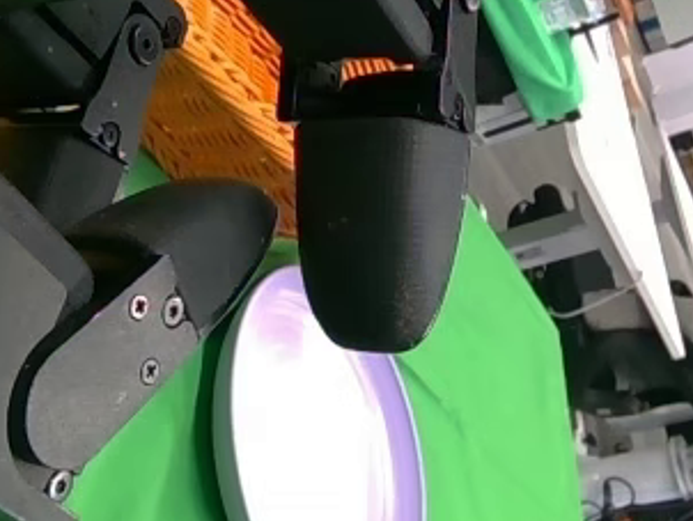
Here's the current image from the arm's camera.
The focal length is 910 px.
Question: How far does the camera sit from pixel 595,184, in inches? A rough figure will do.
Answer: Its depth is about 51 inches.

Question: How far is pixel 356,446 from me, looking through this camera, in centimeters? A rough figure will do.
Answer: Close to 55 centimeters.

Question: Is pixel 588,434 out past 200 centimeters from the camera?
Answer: yes

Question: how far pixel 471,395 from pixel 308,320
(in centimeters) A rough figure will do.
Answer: About 25 centimeters, straight-line.

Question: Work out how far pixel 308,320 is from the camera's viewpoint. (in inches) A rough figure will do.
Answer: Roughly 21 inches from the viewpoint.

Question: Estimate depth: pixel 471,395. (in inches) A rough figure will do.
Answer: Roughly 29 inches from the viewpoint.

